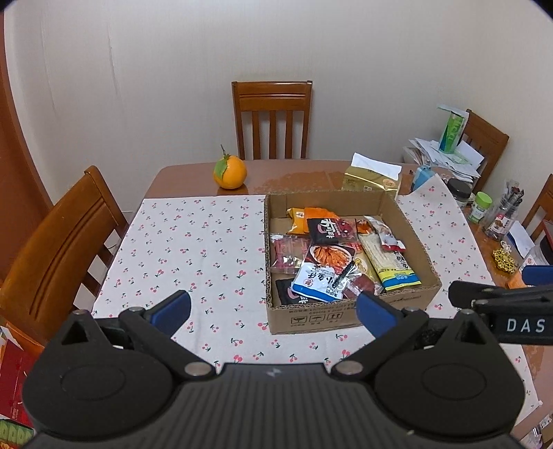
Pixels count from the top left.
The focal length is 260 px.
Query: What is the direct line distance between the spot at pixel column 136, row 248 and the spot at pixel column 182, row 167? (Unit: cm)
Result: 32.2 cm
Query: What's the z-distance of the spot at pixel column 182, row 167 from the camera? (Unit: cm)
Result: 70.1 cm
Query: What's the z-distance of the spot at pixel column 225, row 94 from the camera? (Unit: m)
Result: 1.148 m
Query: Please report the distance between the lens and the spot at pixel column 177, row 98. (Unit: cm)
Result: 113.3 cm
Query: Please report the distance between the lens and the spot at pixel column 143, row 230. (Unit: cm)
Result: 50.5 cm
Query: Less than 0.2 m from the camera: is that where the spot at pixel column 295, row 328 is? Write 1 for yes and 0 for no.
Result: 0
